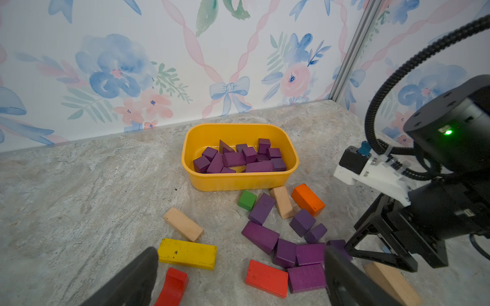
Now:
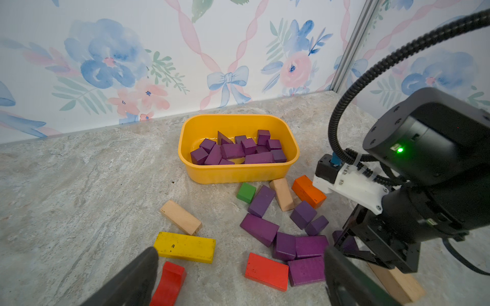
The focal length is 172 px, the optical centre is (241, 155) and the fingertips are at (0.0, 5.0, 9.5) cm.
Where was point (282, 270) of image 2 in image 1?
[282, 277]
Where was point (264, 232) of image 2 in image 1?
[264, 239]
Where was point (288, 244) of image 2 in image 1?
[288, 251]
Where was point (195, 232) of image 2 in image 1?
[197, 239]
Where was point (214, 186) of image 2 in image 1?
[216, 194]
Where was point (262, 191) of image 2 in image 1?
[262, 199]
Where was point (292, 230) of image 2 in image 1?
[292, 237]
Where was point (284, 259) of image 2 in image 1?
[284, 266]
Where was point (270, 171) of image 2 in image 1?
[270, 179]
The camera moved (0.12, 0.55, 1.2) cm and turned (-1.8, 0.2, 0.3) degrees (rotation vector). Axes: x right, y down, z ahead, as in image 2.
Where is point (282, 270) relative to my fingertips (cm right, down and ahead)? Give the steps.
Same point in image 1: (282, 277)
Lens distortion: small
Without the rotation = (282, 277) rotated by (1.8, -0.2, -0.3) degrees = (281, 269)
Disparity in x = 281 - 282 = -1 px, too small to triangulate
Depth ≈ 25.0 cm
Right of the camera ≈ 6.0 cm
Down from the camera ≈ 15.8 cm
From the fingertips = (right, down, depth) - fingertips = (6.0, 15.8, 25.0) - (0.0, 5.0, 9.5) = (6.0, 10.8, 15.5) cm
Would the fingertips close on that exact spot? no
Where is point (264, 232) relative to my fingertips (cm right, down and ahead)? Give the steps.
Same point in image 1: (264, 239)
Lens distortion: small
Without the rotation = (264, 239) rotated by (1.8, -0.2, -0.3) degrees = (263, 232)
Disparity in x = 263 - 264 = -1 px, too small to triangulate
Depth ≈ 28.3 cm
Right of the camera ≈ 3.7 cm
Down from the camera ≈ 11.9 cm
From the fingertips = (right, down, depth) - fingertips = (3.7, 11.9, 28.3) - (0.0, 5.0, 9.5) = (3.7, 6.9, 18.8) cm
Would the fingertips close on that exact spot? no
